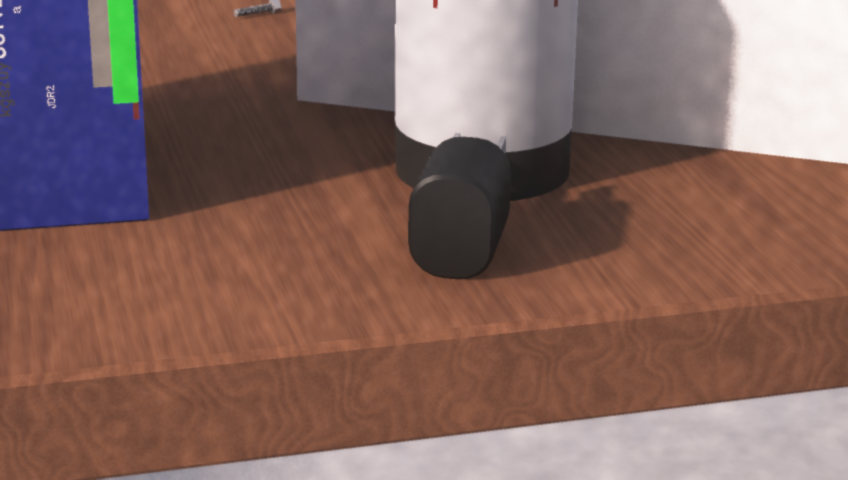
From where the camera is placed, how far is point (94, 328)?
43.4 cm

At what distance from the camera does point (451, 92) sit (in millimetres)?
498

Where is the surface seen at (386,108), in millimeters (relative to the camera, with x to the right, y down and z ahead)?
(-12, -42, 578)

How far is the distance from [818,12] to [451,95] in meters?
0.114

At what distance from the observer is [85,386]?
41.5 cm

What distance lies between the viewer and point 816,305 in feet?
1.505

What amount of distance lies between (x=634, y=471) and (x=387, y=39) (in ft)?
4.174

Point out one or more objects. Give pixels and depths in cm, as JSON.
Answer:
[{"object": "charger", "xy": [460, 207], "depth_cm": 45.2}]

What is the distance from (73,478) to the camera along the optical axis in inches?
16.68

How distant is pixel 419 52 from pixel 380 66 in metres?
0.074

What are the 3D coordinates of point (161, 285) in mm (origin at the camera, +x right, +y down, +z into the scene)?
(-66, 12, 456)

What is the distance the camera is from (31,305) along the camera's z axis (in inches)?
17.52

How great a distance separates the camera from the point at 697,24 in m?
0.537

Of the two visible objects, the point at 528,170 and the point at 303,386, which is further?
the point at 528,170

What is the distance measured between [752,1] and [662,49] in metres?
0.031

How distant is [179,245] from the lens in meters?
0.479

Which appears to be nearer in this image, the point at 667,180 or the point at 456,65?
the point at 456,65

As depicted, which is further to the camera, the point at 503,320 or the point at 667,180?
the point at 667,180
